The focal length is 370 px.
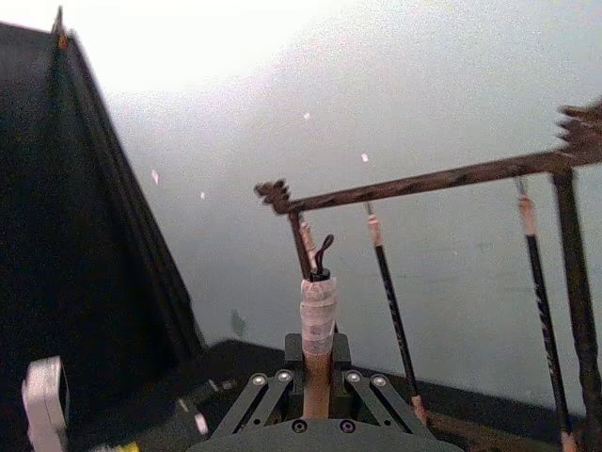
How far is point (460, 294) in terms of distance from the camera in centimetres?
49.4

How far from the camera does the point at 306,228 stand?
385 mm

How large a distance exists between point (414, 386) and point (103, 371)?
846 mm

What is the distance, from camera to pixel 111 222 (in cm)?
96.4

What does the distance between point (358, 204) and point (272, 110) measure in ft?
0.694

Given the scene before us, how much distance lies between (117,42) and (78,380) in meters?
0.801

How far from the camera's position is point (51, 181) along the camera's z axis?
34.76 inches

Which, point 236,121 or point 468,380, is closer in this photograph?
point 468,380

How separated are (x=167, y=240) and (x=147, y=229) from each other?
6.1 centimetres

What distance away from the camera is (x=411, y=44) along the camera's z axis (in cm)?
43.1

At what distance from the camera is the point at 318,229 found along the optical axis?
0.629 m

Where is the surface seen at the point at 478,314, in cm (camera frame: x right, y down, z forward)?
(23.7, 11.7, 48.7)

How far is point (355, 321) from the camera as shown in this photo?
25.28 inches

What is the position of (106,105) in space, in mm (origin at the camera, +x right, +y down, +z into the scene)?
(-513, -321, 980)

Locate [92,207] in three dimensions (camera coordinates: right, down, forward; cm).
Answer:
(-52.5, -4.8, 93.7)

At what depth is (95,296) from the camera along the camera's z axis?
3.022ft

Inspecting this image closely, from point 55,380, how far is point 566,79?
0.530m

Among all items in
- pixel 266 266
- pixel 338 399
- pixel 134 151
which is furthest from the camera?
pixel 134 151

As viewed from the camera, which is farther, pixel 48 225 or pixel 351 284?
pixel 48 225

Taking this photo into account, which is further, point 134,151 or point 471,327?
point 134,151

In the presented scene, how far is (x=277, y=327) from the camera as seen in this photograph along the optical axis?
80.2 centimetres

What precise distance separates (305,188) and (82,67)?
751mm

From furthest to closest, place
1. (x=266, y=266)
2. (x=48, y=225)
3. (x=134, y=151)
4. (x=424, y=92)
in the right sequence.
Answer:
(x=134, y=151)
(x=48, y=225)
(x=266, y=266)
(x=424, y=92)
